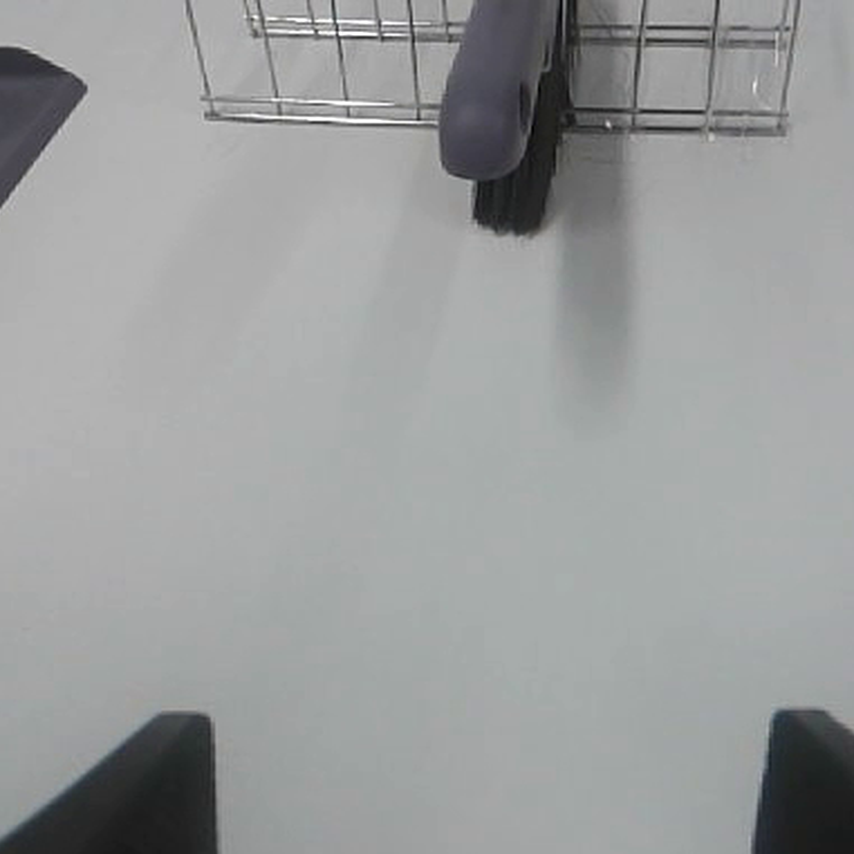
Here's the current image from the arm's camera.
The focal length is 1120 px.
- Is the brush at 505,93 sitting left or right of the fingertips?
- right
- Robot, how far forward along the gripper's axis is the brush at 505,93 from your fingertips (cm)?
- 28.2 cm
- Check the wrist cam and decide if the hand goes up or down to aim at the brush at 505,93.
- up
